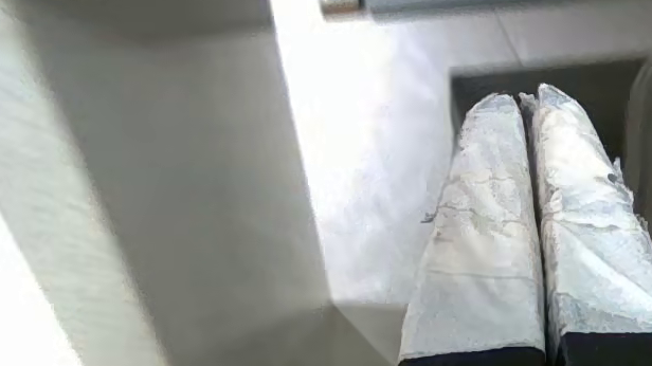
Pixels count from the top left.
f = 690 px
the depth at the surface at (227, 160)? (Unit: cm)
51.6 centimeters
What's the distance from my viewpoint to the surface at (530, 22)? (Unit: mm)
1933 millimeters
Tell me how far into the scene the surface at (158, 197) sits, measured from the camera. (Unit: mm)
357 millimeters
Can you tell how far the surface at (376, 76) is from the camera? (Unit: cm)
179.6 centimeters
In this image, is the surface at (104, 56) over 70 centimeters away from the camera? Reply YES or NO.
NO
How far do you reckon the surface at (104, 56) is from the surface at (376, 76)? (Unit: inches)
60.1 inches
